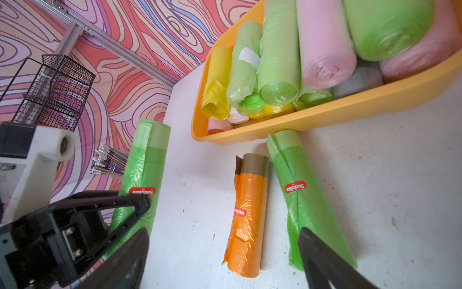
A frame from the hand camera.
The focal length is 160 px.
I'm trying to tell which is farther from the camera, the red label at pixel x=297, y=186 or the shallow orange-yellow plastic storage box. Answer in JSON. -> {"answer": "red label"}
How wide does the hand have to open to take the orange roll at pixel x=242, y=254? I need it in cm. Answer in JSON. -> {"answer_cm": 4.3}
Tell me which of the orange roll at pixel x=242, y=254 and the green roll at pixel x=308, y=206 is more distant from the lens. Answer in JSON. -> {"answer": "orange roll"}
